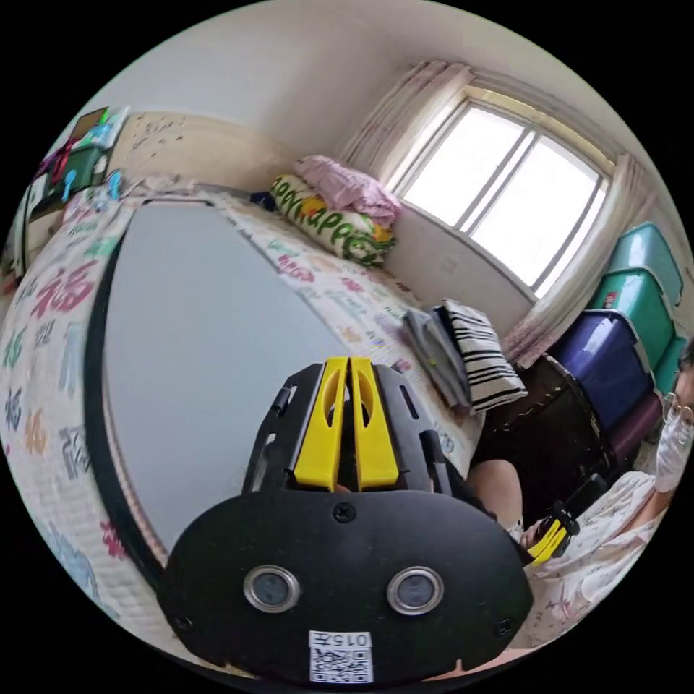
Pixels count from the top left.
[INFO] point (230,350) range from camera: 38.1 cm
[INFO] farthest of point (238,233) and point (441,262): point (441,262)
[INFO] farther target (point (304,215), point (287,347)): point (304,215)
[INFO] depth of point (202,311): 40.5 cm
[INFO] depth of point (201,442): 23.9 cm
[INFO] point (202,311) / point (230,350) distance: 14.2 cm
